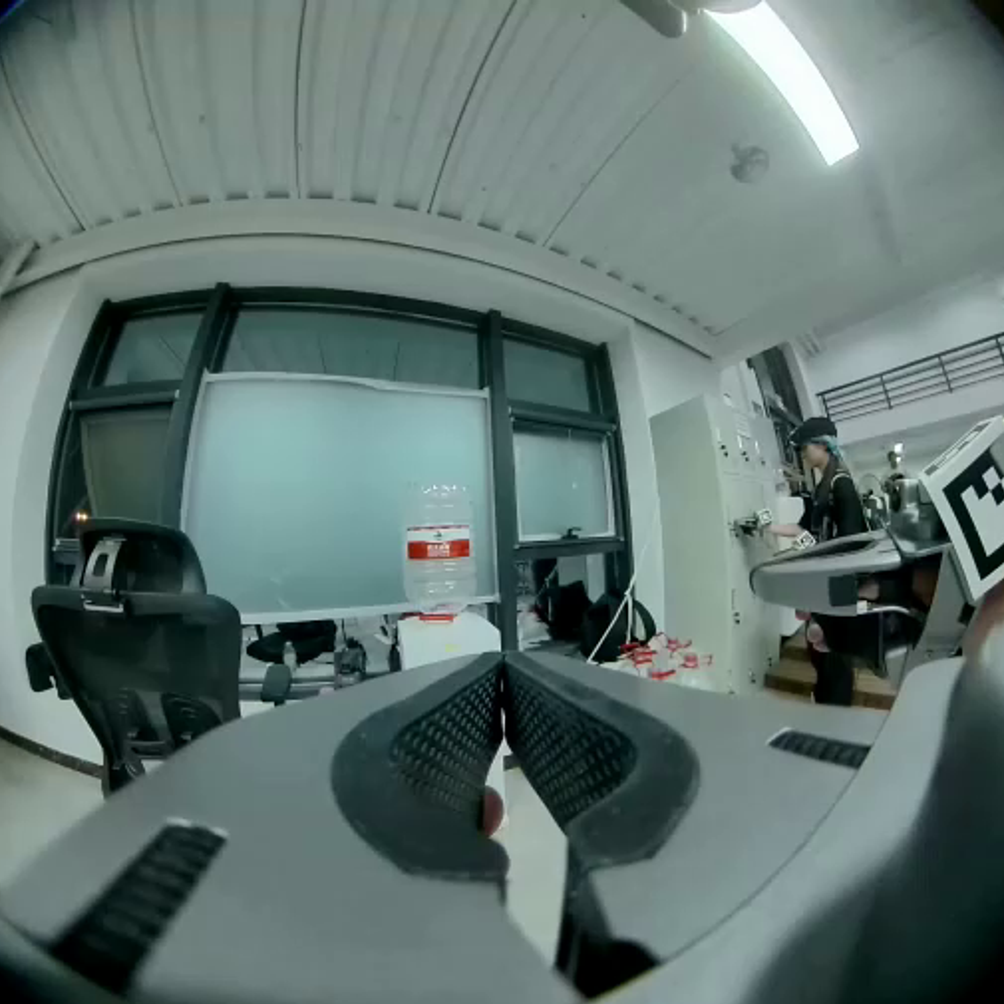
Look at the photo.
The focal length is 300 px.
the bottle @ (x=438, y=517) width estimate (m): 0.20
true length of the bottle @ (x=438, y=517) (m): 0.40
